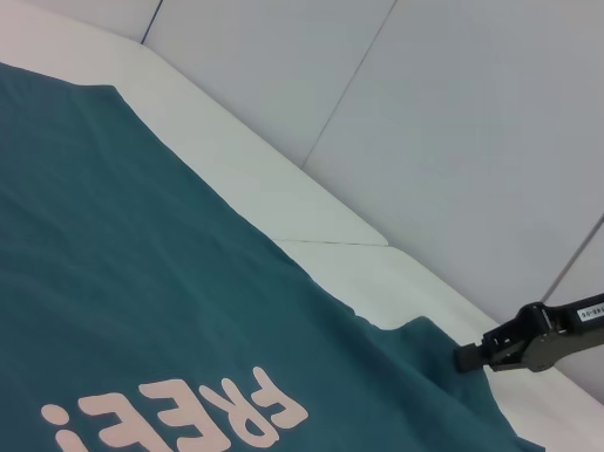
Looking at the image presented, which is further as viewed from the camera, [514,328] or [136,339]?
[514,328]

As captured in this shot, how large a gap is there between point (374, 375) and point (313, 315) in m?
0.070

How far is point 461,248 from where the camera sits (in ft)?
2.912

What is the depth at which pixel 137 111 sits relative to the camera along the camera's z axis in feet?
2.682

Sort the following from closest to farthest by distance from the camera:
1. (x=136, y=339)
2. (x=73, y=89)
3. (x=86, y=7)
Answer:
1. (x=136, y=339)
2. (x=73, y=89)
3. (x=86, y=7)

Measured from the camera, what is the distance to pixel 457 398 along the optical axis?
0.564 metres

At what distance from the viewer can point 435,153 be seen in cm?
90.1

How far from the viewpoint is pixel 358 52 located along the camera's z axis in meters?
0.954

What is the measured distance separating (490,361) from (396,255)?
320mm

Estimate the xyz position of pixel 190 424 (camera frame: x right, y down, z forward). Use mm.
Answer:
(-58, 103, 374)

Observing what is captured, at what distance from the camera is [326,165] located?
3.244ft

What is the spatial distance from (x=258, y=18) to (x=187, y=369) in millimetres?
735

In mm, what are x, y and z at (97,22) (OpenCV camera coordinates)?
(-308, -308, 1078)

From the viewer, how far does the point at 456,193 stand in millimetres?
888

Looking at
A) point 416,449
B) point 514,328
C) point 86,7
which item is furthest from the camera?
point 86,7

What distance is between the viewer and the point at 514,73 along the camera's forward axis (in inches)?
33.27

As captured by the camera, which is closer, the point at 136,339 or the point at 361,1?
the point at 136,339

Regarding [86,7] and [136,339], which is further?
[86,7]

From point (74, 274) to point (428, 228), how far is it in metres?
0.559

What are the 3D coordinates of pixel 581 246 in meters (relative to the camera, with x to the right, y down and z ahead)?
(0.313, 0.023, 0.814)

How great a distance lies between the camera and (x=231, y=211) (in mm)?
684

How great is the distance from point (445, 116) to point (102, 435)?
66.4cm

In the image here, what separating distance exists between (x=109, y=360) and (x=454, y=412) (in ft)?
0.852
